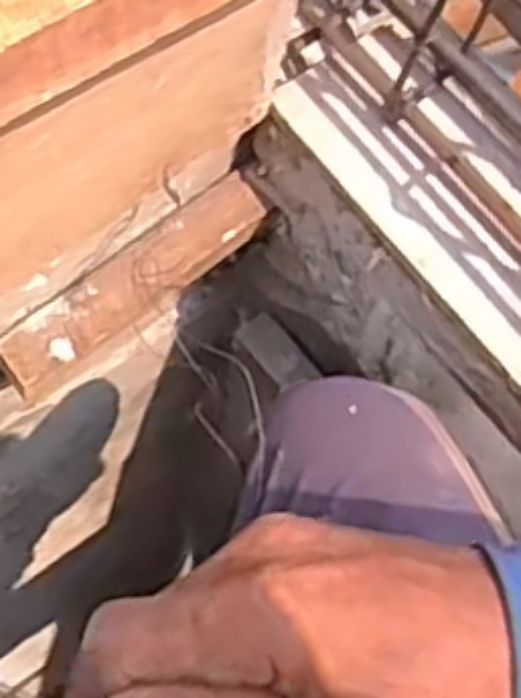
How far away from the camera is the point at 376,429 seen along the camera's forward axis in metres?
0.67

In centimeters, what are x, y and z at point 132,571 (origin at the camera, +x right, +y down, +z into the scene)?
(-20.6, 35.5, 185.9)

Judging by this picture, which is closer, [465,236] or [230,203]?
[465,236]

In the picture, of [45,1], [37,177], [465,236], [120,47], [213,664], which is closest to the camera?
[213,664]

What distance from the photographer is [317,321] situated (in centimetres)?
105.9

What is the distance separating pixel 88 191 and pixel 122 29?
0.720ft

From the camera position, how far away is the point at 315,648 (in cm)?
30.2

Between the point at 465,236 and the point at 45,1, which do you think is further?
the point at 465,236

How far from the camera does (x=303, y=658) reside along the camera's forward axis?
30.2cm

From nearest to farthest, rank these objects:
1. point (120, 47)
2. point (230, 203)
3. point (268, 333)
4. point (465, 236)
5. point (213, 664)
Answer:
point (213, 664) → point (120, 47) → point (465, 236) → point (230, 203) → point (268, 333)

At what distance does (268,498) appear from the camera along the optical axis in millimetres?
658

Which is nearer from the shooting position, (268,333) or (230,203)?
(230,203)

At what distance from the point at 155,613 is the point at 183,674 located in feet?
0.06

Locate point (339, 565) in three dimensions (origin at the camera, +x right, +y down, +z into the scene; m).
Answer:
(0.021, 0.058, 0.317)

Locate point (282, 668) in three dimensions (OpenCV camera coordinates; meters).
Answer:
(0.005, 0.081, 0.303)

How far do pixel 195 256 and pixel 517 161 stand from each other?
0.780ft

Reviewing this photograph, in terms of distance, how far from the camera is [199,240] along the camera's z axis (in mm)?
861

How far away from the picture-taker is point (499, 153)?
0.80 m

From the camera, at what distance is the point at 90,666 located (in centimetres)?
31.2

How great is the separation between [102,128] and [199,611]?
392 mm

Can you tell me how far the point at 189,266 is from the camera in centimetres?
86.0

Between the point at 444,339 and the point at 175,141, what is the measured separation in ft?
0.71

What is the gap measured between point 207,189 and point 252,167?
3.7cm
